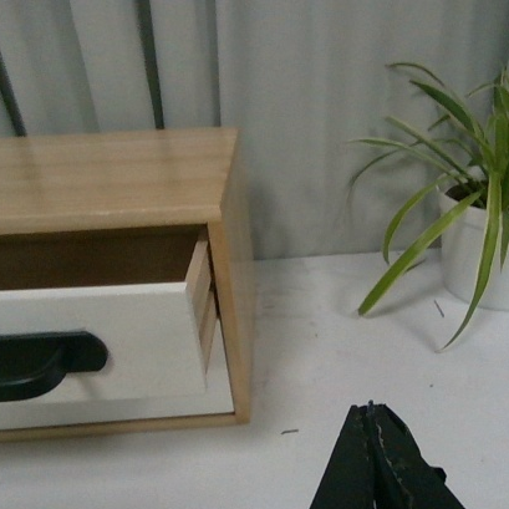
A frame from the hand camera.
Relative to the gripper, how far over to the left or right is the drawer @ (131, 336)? 0.110 metres left or so.
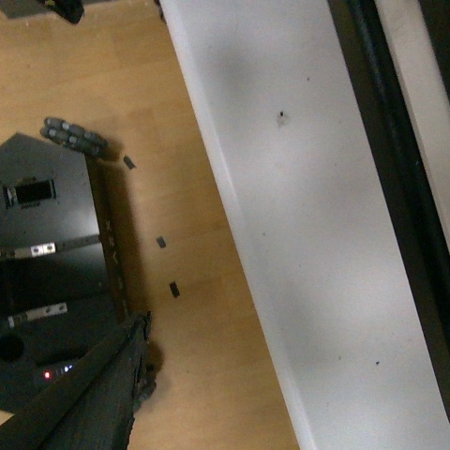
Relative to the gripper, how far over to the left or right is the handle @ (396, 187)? 0.026 metres right or so.
